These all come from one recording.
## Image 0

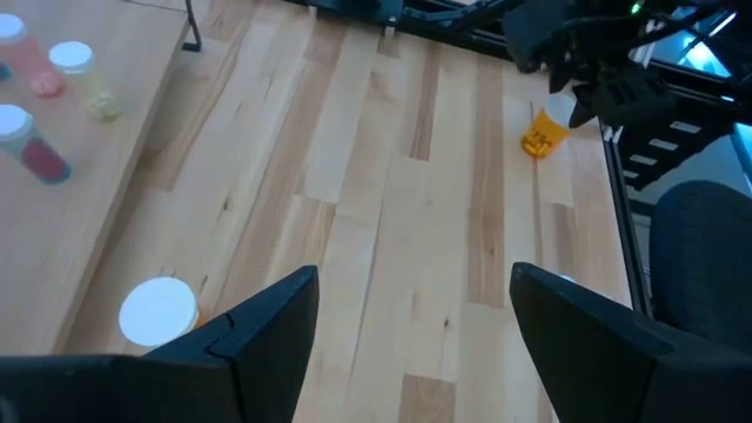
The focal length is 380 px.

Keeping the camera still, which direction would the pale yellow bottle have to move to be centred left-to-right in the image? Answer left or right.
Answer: right
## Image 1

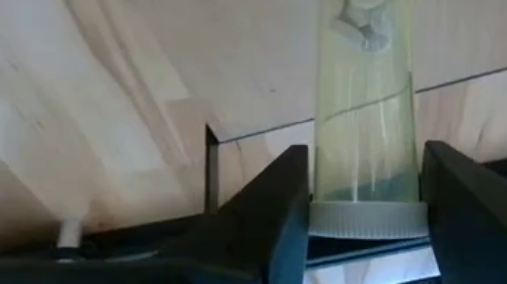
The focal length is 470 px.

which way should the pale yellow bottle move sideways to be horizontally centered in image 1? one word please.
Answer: left
